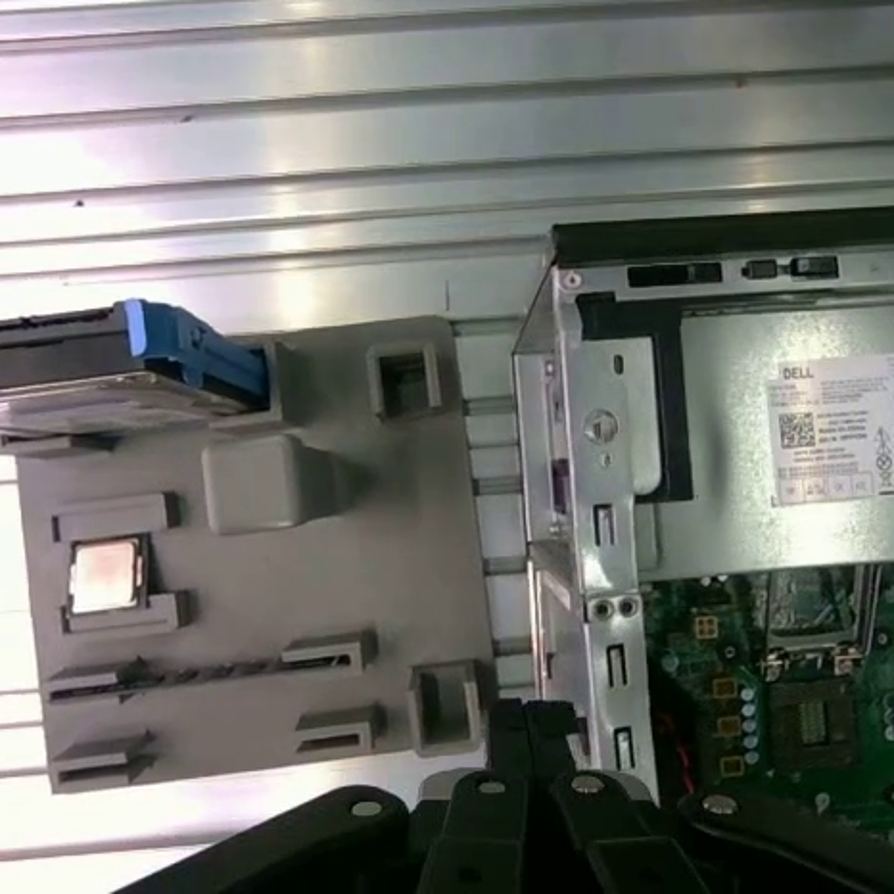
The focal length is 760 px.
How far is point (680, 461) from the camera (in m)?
0.210
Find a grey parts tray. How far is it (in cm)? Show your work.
Position in the image: (317, 634)
Edge pixels: (30, 585), (476, 530)
Apparent size = sqrt((476 - 30)^2 + (585 - 530)^2) = 449 px
True size ≈ 21.6 cm
Distance = focal length * true size / apparent size = 760 * 21.6 / 449 = 36.6 cm
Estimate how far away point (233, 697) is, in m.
0.363
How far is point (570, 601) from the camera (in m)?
0.227
